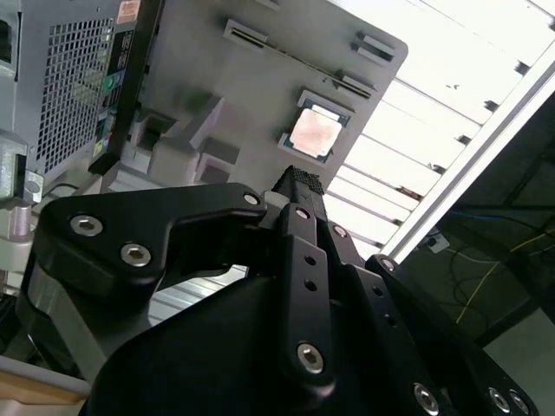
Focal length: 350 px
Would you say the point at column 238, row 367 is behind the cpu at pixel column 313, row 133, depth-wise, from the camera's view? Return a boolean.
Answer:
false
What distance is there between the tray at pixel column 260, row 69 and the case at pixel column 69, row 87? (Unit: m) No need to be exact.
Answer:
0.16 m
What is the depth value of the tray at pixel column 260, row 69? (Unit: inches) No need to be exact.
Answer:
13 in
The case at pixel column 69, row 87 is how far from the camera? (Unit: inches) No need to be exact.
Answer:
10 in
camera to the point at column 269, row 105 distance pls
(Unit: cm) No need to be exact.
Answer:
34 cm
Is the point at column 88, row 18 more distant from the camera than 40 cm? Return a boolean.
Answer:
false
